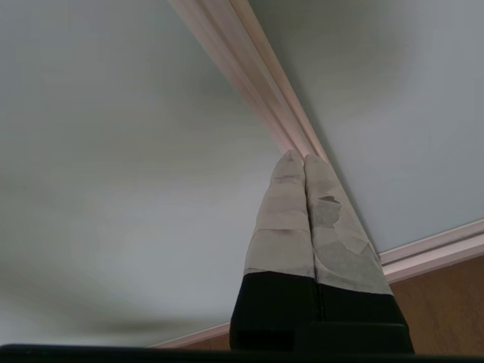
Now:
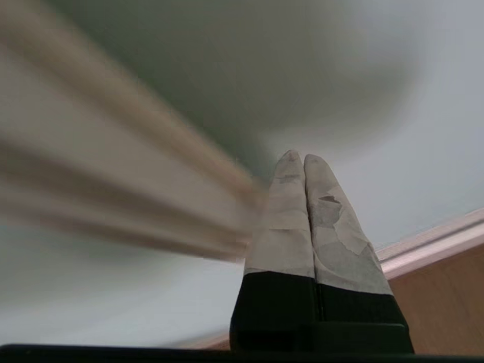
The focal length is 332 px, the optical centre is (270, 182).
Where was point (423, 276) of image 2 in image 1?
[400, 288]
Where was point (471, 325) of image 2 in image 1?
[439, 335]
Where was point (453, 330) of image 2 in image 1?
[422, 338]
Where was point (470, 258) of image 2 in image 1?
[442, 275]
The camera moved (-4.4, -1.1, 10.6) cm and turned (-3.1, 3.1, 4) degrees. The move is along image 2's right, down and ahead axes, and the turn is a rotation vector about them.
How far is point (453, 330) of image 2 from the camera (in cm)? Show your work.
Same point in image 1: (422, 338)
Lens distortion: small
With the camera's turn undone = (422, 338) rotated by (3.1, -3.1, -4) degrees = (407, 304)
Parallax in x = 407 − 453 = -46 px
Pixels from centre = 407 − 270 = 137 px
Depth = (focal length × move right − pixels from centre × move ahead) / parallax = (332 × (-4.4) − 137 × 10.6) / (-46) = (-1460.8 − 1452.2) / (-46) = -2913 / (-46) = 63.3 cm
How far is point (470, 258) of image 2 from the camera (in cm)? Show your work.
Same point in image 1: (442, 275)
Lens distortion: small
With the camera's turn undone = (442, 275) rotated by (3.1, -3.1, -4) degrees = (423, 243)
Parallax in x = 423 − 470 = -47 px
Pixels from centre = 423 − 270 = 153 px
Depth = (focal length × move right − pixels from centre × move ahead) / parallax = (332 × (-4.4) − 153 × 10.6) / (-47) = (-1460.8 − 1621.8) / (-47) = -3082.6 / (-47) = 65.6 cm
